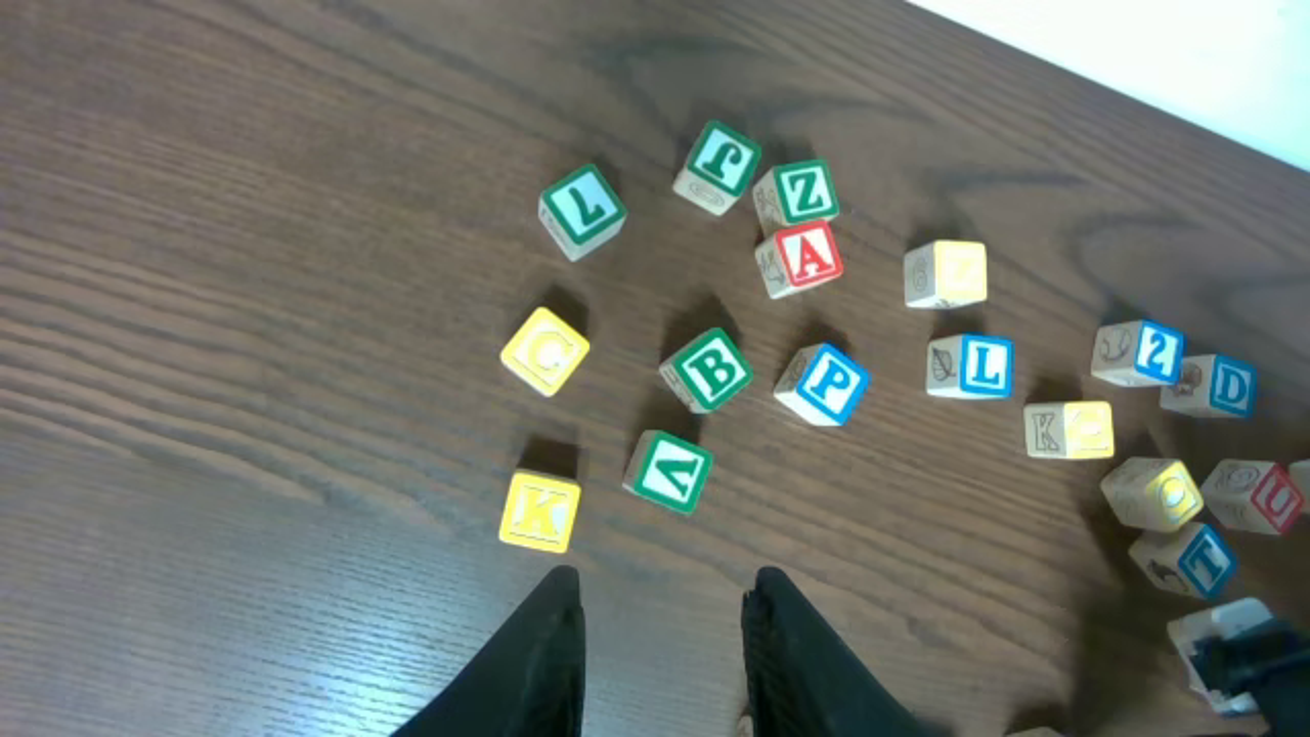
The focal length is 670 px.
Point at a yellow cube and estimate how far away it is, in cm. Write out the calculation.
Location: (543, 355)
Edges: (522, 380), (566, 325)
Apparent span = sqrt((566 - 522)**2 + (380 - 325)**2) = 70 px
Actual span ~ 3.1 cm
Depth = focal length * actual span / apparent span = 670 * 3.1 / 70 = 29.7 cm
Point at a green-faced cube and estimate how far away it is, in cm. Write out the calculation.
Location: (580, 207)
Edges: (561, 182), (602, 243)
Apparent span = sqrt((602 - 561)**2 + (243 - 182)**2) = 73 px
Actual span ~ 3.3 cm
Depth = focal length * actual span / apparent span = 670 * 3.3 / 73 = 30.3 cm
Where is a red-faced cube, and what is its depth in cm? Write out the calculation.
Location: (799, 256)
Edges: (762, 270), (836, 245)
Apparent span = sqrt((836 - 762)**2 + (270 - 245)**2) = 78 px
Actual span ~ 3.8 cm
Depth = focal length * actual span / apparent span = 670 * 3.8 / 78 = 32.6 cm
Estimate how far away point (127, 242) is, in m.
0.292
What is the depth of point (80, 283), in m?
0.287
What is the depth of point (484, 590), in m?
0.311
